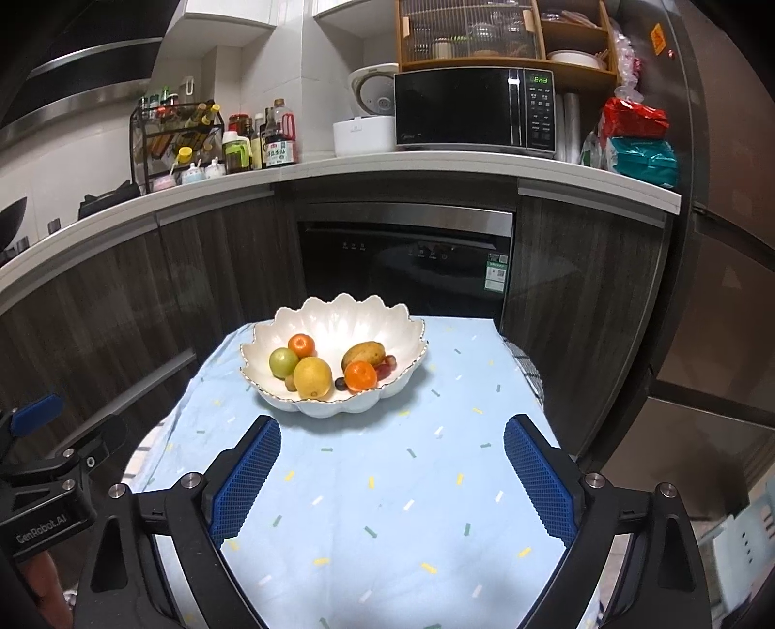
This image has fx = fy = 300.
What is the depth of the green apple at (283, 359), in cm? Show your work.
Actual span ≈ 4.9 cm
Opposite edges: (275, 377), (289, 348)
Span in pixels = √((289 − 275)² + (377 − 348)²) = 32 px
Depth = focal length × actual span / span in pixels = 300 × 4.9 / 32 = 45.9 cm
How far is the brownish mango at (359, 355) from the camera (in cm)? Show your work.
Actual span ≈ 6.7 cm
Opposite edges: (342, 359), (385, 351)
Span in pixels = √((385 − 342)² + (359 − 351)²) = 44 px
Depth = focal length × actual span / span in pixels = 300 × 6.7 / 44 = 45.7 cm
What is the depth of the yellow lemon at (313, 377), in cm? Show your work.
Actual span ≈ 5.4 cm
Opposite edges: (293, 381), (332, 375)
Span in pixels = √((332 − 293)² + (381 − 375)²) = 39 px
Depth = focal length × actual span / span in pixels = 300 × 5.4 / 39 = 41.5 cm
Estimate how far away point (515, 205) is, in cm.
51.1
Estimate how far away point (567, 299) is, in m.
0.543
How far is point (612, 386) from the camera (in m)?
0.561
